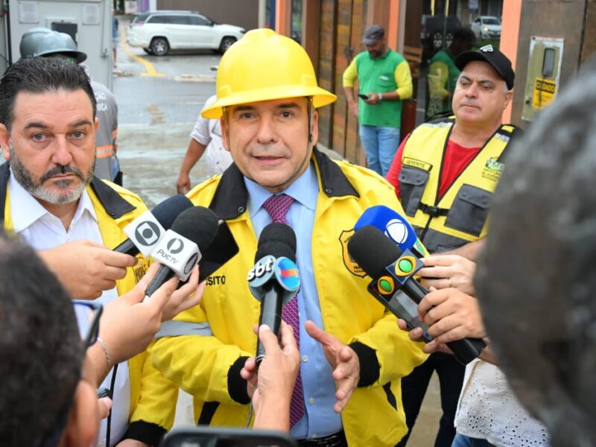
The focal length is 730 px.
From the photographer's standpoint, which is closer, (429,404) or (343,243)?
(343,243)

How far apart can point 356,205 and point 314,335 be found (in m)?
0.57

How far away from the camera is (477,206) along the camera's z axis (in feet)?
11.8

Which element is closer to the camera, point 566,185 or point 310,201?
point 566,185

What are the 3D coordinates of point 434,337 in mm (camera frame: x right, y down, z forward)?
(363, 304, 1945)

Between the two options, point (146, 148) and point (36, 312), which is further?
point (146, 148)

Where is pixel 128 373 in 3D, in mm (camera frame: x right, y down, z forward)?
(-550, 487, 2375)

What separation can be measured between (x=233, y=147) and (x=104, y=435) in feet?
3.32

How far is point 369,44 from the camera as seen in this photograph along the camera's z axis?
8477 mm

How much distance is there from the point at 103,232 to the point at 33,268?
5.17 feet

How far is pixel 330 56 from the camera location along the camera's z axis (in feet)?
37.7

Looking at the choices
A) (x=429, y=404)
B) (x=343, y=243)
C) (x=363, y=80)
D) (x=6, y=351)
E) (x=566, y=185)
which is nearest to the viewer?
(x=566, y=185)

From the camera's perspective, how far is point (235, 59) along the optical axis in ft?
8.08

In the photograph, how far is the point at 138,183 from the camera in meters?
10.2

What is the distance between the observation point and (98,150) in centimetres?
480

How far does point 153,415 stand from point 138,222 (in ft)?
2.33

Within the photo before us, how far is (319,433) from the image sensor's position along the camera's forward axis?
231 cm

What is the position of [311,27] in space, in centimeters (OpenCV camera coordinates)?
(23, -327, 1219)

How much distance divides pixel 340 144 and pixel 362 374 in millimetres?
9301

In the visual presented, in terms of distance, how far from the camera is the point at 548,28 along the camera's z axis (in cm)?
473

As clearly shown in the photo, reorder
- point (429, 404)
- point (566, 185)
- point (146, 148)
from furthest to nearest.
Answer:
point (146, 148) > point (429, 404) > point (566, 185)

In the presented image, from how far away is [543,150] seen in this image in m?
0.62

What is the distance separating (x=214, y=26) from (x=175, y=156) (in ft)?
62.9
